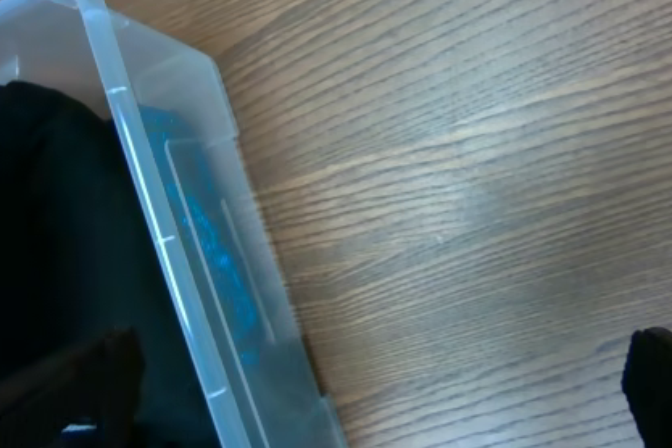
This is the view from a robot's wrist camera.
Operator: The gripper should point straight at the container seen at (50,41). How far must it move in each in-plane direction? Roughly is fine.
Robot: 21 centimetres left, 1 centimetre up
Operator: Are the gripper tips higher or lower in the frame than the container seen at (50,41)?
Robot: lower
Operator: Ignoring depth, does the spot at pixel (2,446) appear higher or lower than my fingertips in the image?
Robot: lower
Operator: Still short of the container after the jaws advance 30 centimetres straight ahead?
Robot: no
